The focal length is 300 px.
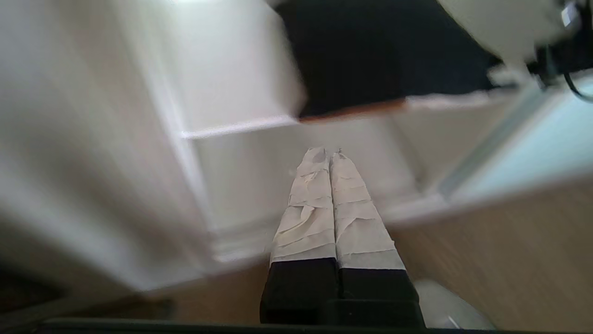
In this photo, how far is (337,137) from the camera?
1082mm

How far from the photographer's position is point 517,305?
0.943 m

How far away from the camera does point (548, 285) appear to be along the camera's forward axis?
0.989 meters

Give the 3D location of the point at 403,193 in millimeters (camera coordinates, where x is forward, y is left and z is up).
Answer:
(1077, -382, -78)

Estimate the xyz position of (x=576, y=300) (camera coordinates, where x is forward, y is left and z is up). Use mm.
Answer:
(982, -918, -424)

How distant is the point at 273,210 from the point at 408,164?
52.7 centimetres

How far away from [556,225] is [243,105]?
4.029 feet

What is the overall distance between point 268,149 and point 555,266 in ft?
3.480

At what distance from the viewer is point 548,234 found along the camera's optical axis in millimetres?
1075

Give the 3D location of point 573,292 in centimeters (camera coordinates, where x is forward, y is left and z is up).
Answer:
(99.1, -91.9, -40.2)

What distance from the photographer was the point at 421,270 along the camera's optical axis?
951 millimetres

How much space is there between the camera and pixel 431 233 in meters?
1.004

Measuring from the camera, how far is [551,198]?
3.738 ft

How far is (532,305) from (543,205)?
15.16 inches

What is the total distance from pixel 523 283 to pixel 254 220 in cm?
90.6

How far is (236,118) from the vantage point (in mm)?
550

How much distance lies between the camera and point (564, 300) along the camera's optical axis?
0.974 m

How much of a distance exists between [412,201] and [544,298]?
509mm
